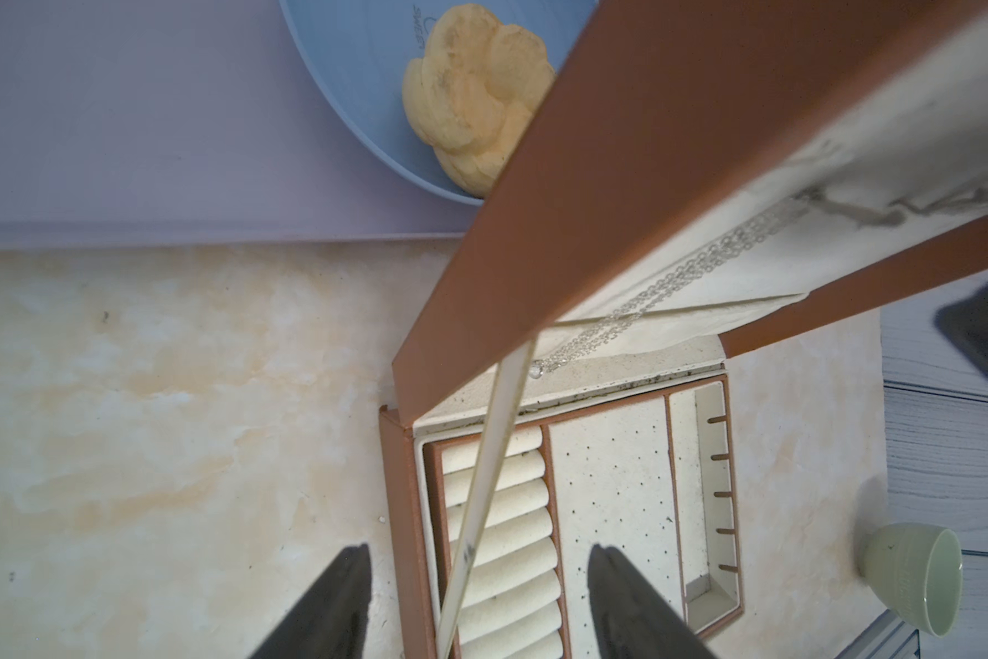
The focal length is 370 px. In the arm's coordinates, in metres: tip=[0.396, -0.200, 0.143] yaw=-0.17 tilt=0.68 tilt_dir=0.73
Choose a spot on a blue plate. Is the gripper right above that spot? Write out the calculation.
Blue plate: at (358, 34)
Spot straight below the gripper: (367, 451)
Error right in the picture: about -0.009 m
Error up in the picture: about 0.212 m
Picture right, in the arm's axes = (cos(yaw), sin(yaw)) = (cos(-0.17), sin(-0.17)) = (0.986, -0.169)
Picture up, in the arm's axes = (-sin(yaw), cos(yaw)) = (0.169, 0.986)
Move = error right * picture right + error up * picture up = -0.009 * (0.986, -0.169) + 0.212 * (0.169, 0.986) = (0.027, 0.211) m
Goal = tip + move = (0.396, -0.200) + (0.027, 0.211) = (0.423, 0.011) m
Distance to move = sqrt(0.027^2 + 0.211^2) = 0.213 m
Lined up (within 0.02 m)? 0.213 >= 0.02, so no
